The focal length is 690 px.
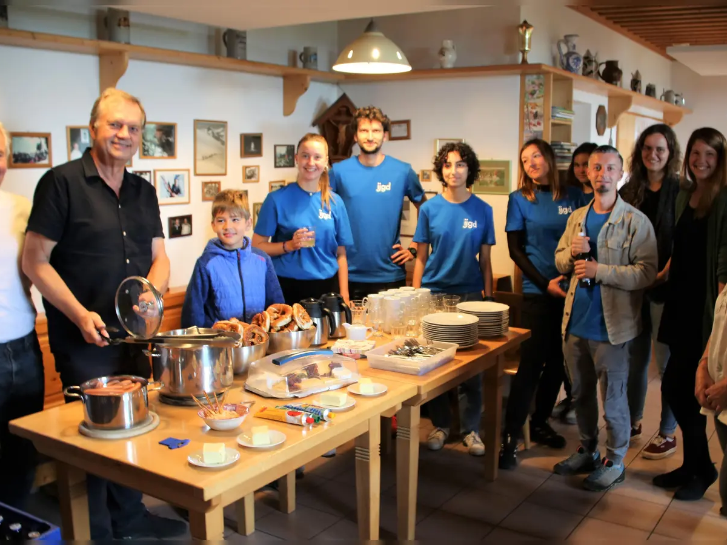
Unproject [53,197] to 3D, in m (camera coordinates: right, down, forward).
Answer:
(-1.00, -0.24, 2.28)

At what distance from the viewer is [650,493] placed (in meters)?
3.13

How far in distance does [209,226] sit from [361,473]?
2664 millimetres

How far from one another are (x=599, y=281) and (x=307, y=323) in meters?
1.30

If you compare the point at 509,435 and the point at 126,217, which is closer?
the point at 126,217

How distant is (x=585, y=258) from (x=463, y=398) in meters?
1.06

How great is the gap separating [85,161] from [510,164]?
329 centimetres

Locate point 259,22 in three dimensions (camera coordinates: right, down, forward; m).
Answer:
(-0.44, -1.05, 2.93)

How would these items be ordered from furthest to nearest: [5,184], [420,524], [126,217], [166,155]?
[166,155]
[5,184]
[420,524]
[126,217]

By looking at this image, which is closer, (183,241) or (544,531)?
(544,531)

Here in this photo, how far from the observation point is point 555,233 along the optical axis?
11.3 ft

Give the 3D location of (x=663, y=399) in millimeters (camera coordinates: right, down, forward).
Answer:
(1565, 663, 3563)

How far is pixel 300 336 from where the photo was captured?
251cm

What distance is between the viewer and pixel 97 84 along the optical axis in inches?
149

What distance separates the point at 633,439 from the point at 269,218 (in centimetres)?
230

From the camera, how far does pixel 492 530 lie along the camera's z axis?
2.81 m

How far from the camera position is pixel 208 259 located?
2.67m

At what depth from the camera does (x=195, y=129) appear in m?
4.38

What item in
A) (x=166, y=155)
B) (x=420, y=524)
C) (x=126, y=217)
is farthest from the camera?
(x=166, y=155)

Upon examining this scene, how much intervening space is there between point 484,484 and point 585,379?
2.26 ft

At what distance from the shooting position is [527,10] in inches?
19.3

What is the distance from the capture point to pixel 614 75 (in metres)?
5.93

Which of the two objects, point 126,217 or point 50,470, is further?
point 50,470
